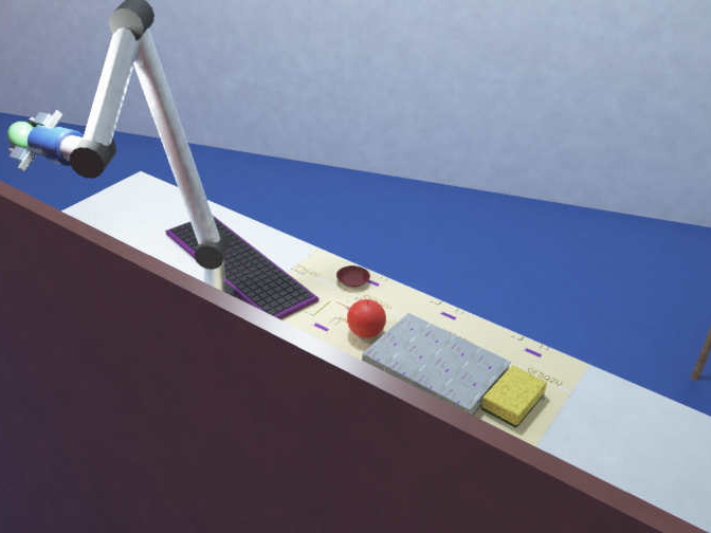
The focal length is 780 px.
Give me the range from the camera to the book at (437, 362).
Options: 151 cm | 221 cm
151 cm
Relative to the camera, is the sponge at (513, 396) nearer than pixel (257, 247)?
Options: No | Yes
Yes
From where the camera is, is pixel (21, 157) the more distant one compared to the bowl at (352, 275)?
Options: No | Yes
No
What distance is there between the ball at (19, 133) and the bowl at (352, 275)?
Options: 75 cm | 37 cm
75 cm
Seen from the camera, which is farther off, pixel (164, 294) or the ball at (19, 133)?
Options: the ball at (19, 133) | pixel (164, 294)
the ball at (19, 133)
